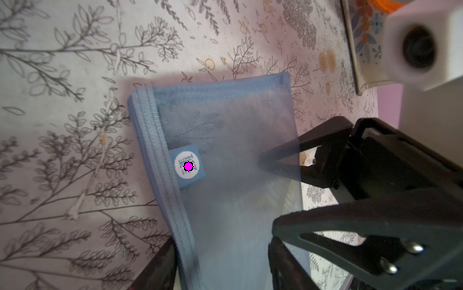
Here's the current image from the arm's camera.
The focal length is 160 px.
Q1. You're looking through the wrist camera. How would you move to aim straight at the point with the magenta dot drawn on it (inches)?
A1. 1.0 inches left, 1.3 inches up

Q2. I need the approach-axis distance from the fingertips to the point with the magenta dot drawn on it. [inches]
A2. 1.0 inches

